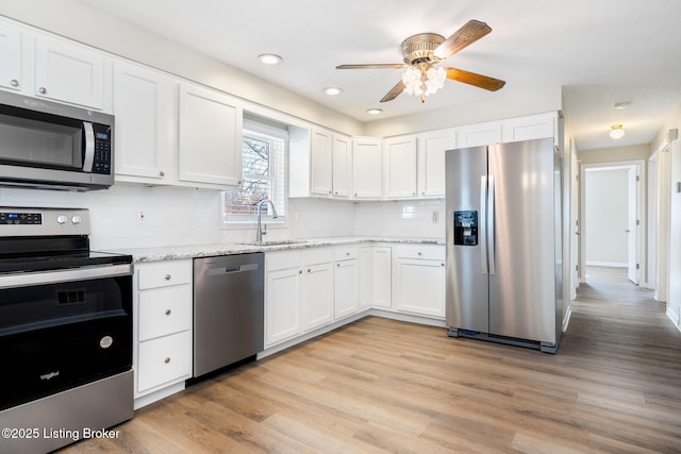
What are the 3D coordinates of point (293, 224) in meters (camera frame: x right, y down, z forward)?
(-0.52, -0.02, 4.13)

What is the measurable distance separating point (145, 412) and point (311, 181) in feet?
8.22

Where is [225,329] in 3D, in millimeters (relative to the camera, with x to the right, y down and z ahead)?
(-814, 720, 2645)

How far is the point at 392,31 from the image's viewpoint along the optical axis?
103 inches

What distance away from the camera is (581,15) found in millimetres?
2398

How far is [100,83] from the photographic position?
2287 mm

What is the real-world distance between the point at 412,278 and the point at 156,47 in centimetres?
312

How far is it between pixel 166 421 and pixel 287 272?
141 cm

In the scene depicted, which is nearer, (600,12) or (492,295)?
(600,12)

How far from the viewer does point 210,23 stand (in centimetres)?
253

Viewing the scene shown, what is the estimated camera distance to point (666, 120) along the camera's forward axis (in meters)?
4.80

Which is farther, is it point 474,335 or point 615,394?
point 474,335

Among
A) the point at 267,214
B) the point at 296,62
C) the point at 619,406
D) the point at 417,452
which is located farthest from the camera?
the point at 267,214

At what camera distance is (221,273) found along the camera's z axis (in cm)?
260

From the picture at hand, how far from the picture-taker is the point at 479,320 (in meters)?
3.50

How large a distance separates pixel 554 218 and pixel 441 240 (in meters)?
1.10

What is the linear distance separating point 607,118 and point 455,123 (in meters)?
2.17

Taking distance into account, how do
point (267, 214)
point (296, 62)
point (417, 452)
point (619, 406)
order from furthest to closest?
point (267, 214), point (296, 62), point (619, 406), point (417, 452)

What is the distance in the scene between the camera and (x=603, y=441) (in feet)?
6.19

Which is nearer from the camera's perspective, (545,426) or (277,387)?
(545,426)

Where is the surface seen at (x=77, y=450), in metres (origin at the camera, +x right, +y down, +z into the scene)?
(-1.27, 1.08, 1.80)

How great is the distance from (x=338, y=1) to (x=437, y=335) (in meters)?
3.00

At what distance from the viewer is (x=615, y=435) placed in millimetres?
1945
